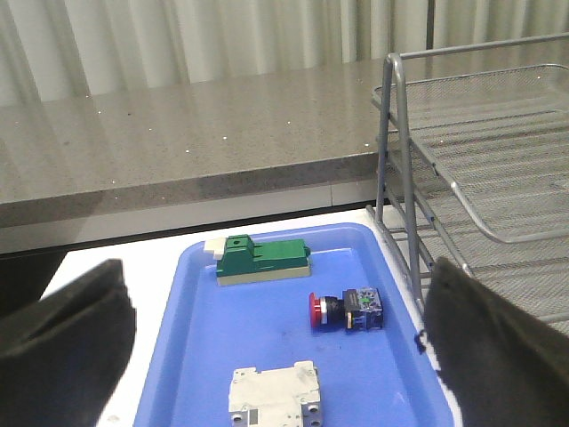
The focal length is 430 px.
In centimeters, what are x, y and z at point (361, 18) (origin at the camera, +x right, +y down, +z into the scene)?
(20.7, -47.6, 119.1)

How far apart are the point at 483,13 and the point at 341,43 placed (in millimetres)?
389

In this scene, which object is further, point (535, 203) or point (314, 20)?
point (314, 20)

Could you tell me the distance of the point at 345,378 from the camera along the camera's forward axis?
41.7cm

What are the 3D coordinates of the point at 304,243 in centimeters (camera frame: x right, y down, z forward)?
(2.6, 6.7, 59.2)

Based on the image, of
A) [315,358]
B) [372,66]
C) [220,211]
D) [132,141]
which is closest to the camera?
[315,358]

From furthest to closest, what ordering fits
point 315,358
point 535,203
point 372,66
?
point 372,66, point 315,358, point 535,203

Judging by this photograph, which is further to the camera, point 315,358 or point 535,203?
point 315,358

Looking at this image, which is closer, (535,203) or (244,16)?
(535,203)

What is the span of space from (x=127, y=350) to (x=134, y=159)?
0.674m

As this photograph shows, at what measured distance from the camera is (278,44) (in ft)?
3.958

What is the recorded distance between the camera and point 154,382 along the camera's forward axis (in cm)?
40.4

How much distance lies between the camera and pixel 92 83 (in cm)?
117.4

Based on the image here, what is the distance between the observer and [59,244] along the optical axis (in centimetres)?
67.9

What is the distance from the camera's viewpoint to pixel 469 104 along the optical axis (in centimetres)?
59.1

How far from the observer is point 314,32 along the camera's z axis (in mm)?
1168

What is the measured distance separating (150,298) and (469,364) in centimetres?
52.1

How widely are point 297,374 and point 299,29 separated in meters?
0.988

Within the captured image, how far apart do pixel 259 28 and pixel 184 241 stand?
0.708 m

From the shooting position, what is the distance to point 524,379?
72 mm

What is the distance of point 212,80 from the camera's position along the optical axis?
3.913 ft

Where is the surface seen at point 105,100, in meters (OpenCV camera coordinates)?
(-0.462, -0.241, 1.128)

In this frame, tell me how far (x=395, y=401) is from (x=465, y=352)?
342 millimetres
